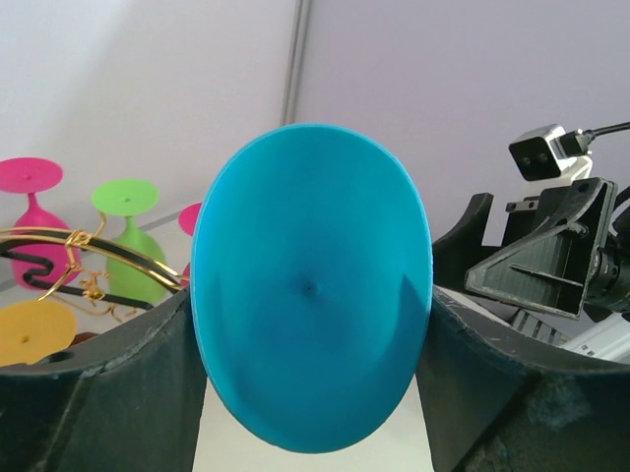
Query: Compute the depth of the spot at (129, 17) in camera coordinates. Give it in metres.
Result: 0.601 metres
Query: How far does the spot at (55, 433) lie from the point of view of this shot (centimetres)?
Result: 5.8 centimetres
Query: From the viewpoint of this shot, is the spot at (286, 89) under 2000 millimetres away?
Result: Yep
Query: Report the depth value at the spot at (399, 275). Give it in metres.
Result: 0.121 metres
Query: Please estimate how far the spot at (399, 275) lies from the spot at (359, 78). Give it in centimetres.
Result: 83.1 centimetres
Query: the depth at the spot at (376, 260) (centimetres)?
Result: 12.6 centimetres
